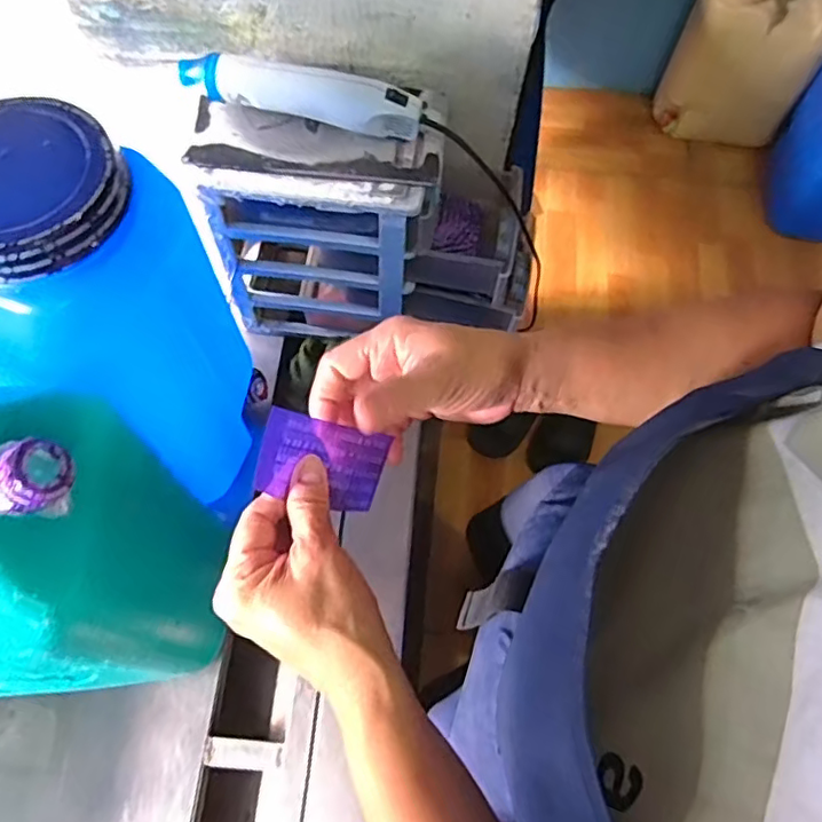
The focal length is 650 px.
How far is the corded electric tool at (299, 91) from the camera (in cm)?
59.4
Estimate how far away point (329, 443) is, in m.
0.361
